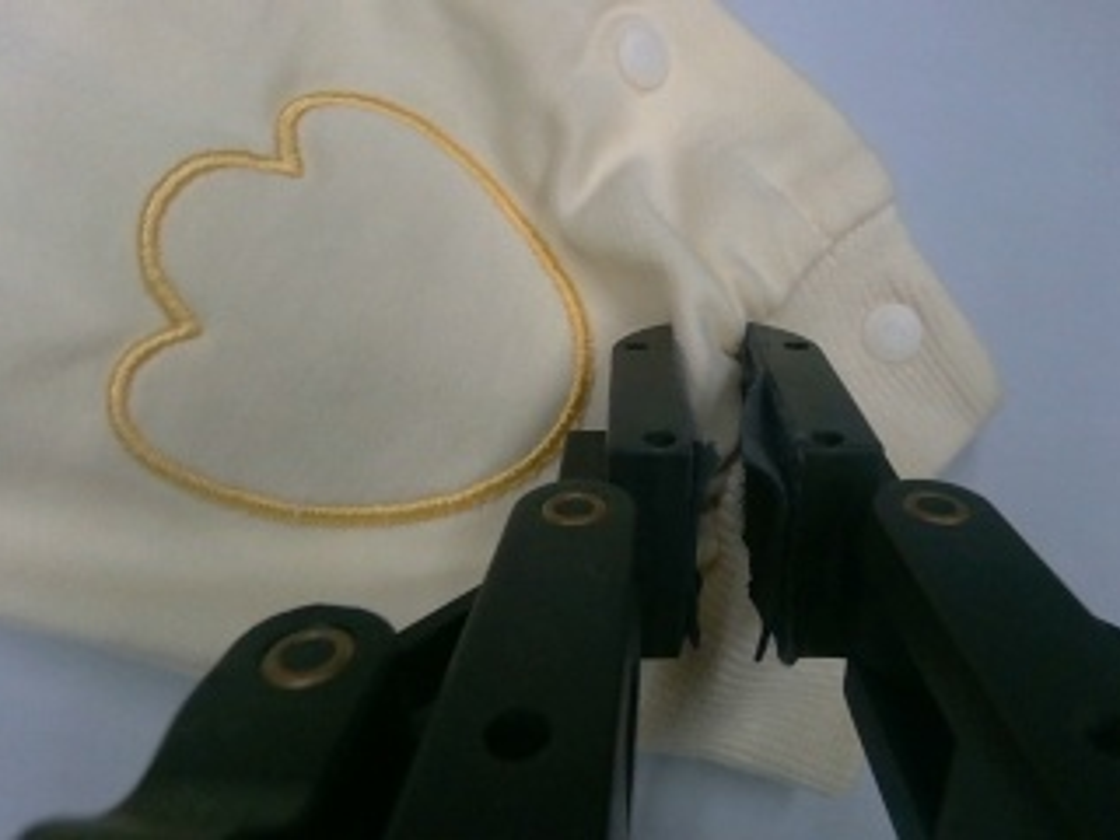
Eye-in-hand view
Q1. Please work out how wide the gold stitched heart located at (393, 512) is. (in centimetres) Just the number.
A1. 5.7

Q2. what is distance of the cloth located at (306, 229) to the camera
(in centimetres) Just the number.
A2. 9.9

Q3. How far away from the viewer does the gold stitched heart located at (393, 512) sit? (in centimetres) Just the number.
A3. 9.6

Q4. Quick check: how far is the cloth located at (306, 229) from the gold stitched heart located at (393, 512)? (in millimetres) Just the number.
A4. 39

